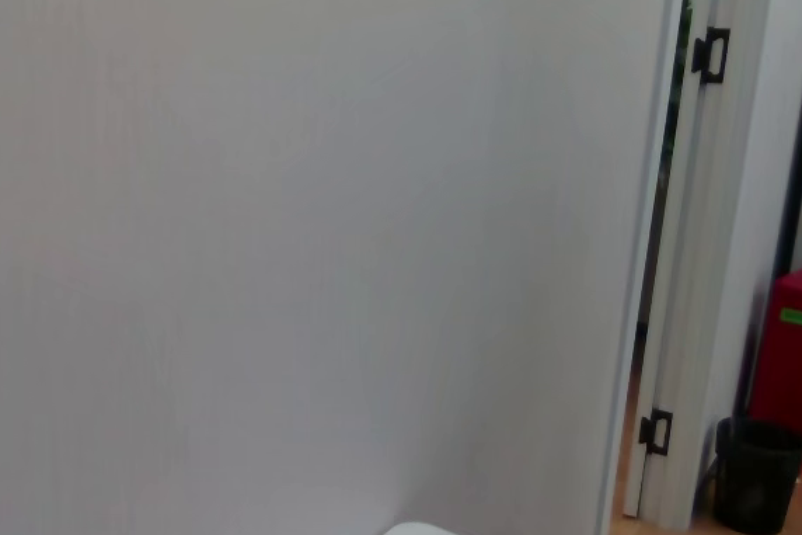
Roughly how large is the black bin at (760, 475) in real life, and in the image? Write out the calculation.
True size ≈ 31.9 cm
Opposite edges: (740, 533), (766, 422)
Size in the image = √((766 − 740)² + (533 − 422)²) = 114 px
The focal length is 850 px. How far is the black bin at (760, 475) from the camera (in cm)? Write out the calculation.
Depth = focal length × true size / size in the image = 850 × 31.9 / 114 = 237.9 cm
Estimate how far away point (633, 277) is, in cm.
137.9
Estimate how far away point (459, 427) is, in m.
0.905
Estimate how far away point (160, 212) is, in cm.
47.8
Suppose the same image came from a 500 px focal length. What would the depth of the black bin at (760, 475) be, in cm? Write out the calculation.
Depth = focal length × true size / size in the image = 500 × 31.9 / 114 = 139.9 cm
